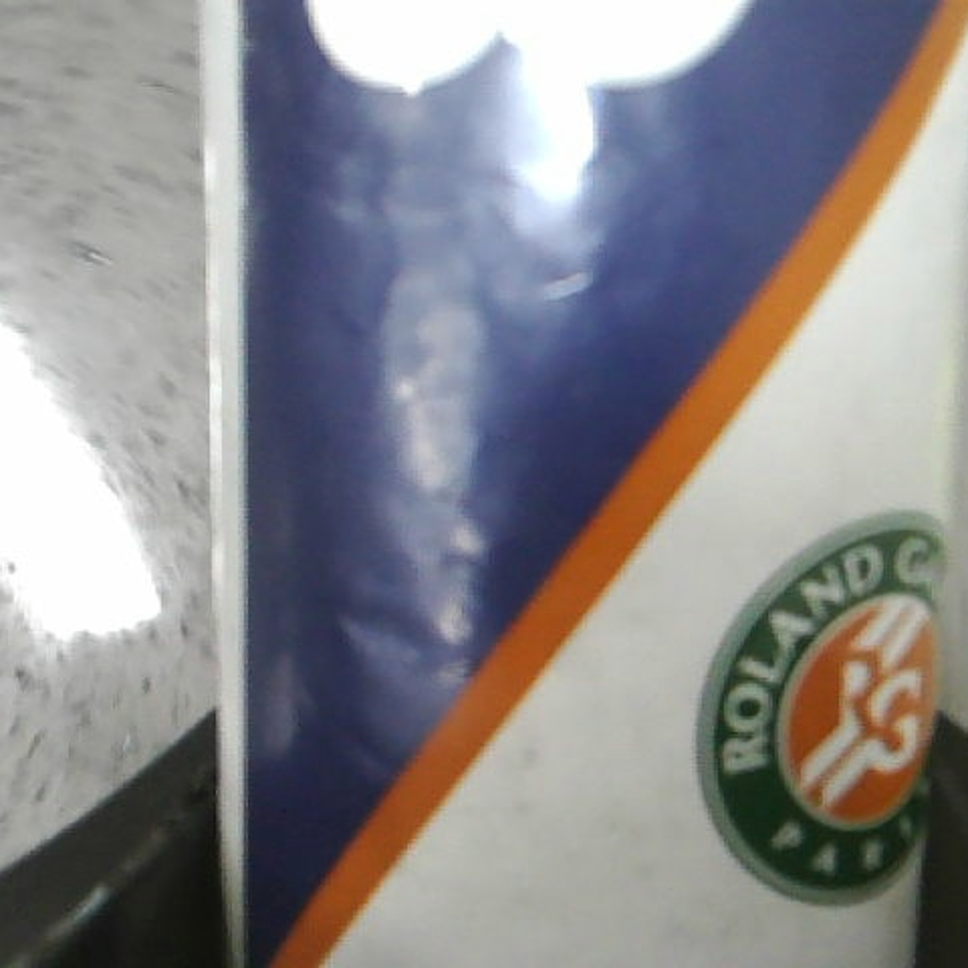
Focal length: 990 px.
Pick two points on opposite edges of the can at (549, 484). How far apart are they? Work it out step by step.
True span ≈ 5.5 cm
Edge pixels: (214, 484), (948, 484)
Span in pixels = 948 - 214 = 734 px
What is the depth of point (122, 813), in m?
0.083
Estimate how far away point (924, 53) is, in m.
0.064
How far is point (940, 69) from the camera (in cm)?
6.5
